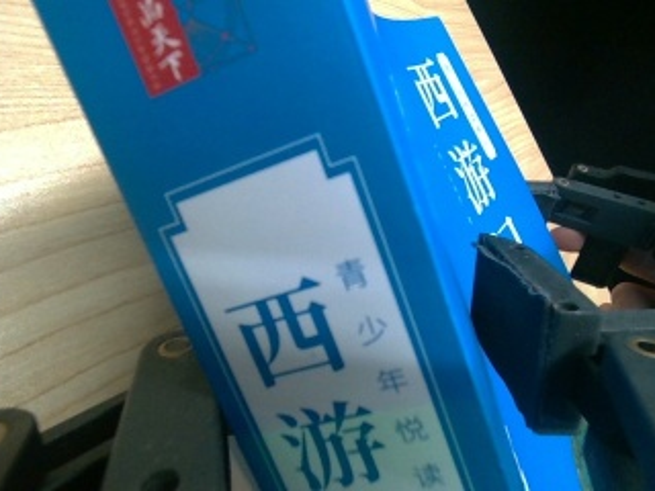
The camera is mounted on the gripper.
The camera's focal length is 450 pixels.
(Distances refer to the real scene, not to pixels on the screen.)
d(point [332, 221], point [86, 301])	7.7 cm
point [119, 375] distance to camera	10.2 cm
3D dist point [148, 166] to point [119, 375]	6.8 cm
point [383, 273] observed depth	5.4 cm
